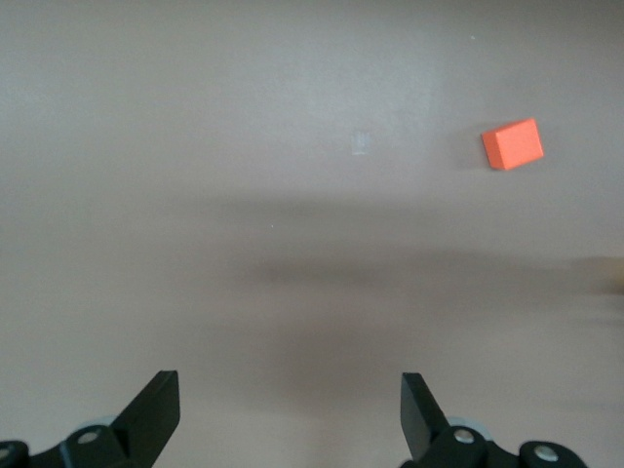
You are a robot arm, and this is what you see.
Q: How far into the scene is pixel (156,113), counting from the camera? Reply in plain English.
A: Pixel (156,113) appears at a camera distance of 52.0 cm.
